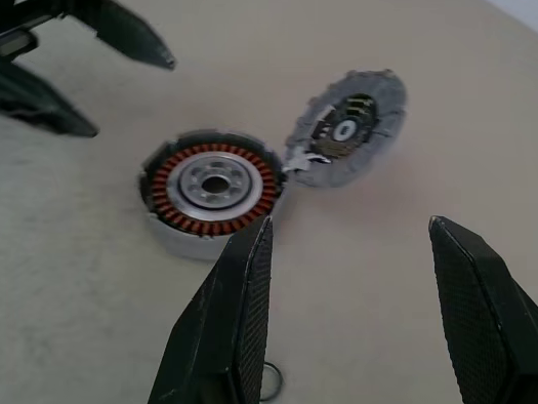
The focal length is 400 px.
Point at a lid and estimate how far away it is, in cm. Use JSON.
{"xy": [350, 124], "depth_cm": 23.8}
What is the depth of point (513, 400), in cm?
6.2
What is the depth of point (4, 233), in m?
0.22
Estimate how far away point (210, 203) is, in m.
0.23
